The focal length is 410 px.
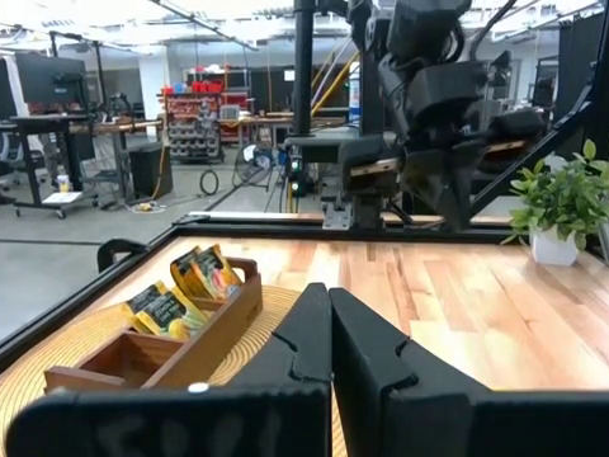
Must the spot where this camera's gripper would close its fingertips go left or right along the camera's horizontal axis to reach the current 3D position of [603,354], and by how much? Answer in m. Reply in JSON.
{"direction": "right", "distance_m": 0.289}

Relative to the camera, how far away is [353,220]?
769mm

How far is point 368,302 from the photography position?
51.7 cm

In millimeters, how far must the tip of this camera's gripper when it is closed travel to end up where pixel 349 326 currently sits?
29

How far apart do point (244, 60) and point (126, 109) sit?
1.368m

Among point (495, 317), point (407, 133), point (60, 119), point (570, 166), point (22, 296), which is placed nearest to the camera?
point (407, 133)

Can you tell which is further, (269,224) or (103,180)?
(103,180)

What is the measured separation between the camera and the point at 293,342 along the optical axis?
0.073 m

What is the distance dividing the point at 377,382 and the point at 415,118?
0.318 meters

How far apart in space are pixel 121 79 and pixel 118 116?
40.8 cm

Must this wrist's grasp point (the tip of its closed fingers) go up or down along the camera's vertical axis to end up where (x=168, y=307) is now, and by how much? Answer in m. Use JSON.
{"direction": "down", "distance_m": 0.059}

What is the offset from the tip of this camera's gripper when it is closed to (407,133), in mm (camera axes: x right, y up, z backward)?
(84, 104, -257)

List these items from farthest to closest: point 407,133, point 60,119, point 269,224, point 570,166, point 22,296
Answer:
point 60,119 → point 22,296 → point 269,224 → point 570,166 → point 407,133

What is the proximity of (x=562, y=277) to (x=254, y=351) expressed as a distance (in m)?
0.445

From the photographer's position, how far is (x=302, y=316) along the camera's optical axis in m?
0.084

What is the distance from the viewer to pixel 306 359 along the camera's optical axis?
0.066 meters

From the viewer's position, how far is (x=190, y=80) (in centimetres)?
439.9

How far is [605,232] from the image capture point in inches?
24.32

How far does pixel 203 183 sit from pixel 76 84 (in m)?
1.462

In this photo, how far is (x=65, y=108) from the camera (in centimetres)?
359.7

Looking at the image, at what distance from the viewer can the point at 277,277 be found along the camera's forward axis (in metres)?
0.592

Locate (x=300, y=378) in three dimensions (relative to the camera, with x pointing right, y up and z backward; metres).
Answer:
(-0.001, -0.022, -0.060)

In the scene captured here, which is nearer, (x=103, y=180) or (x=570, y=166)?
(x=570, y=166)

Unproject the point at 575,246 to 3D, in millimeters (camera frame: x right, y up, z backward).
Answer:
(389, -27, -594)

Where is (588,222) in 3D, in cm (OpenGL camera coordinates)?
(39.2, 0.8, -57.3)

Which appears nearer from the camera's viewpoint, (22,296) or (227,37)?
(22,296)

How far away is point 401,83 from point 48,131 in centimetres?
403.1
